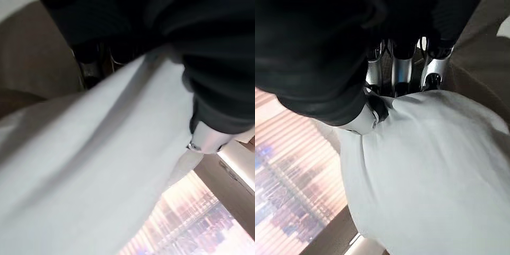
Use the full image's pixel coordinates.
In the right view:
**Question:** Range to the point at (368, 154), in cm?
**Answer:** 12.0 cm

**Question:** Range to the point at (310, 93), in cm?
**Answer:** 6.1 cm

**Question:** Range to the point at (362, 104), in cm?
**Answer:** 8.8 cm

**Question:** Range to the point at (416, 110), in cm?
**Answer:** 10.9 cm

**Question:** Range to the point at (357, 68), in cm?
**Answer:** 6.9 cm

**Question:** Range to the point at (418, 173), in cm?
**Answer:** 10.6 cm

